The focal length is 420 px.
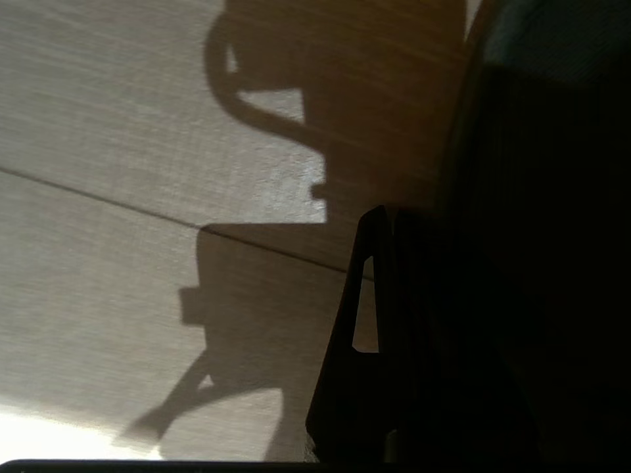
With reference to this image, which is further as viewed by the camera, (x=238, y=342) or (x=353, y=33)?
(x=238, y=342)

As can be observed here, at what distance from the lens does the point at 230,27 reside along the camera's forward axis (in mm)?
94

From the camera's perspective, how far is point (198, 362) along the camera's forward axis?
0.116 m

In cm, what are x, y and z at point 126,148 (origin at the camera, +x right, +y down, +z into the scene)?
(-4.3, -2.0, 10.1)

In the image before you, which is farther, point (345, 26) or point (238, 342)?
point (238, 342)

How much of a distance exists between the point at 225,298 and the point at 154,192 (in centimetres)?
3.1

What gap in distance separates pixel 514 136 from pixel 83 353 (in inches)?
4.75

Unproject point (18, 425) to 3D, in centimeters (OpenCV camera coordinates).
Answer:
(-8.1, 5.2, 12.3)

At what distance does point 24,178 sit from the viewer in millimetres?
104

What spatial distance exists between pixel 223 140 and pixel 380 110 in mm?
37

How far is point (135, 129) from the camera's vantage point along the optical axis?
9.9 cm

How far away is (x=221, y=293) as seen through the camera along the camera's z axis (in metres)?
0.110

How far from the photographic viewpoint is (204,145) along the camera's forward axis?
0.327 feet

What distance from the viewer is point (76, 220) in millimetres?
106

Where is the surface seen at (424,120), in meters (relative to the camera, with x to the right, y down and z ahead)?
(0.026, -0.028, 0.099)

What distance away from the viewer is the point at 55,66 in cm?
9.7

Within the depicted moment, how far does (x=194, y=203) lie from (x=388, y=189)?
4.7 centimetres

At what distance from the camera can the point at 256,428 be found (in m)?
0.121

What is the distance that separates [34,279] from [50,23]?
0.195 ft

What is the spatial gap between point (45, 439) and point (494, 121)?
14.5 cm
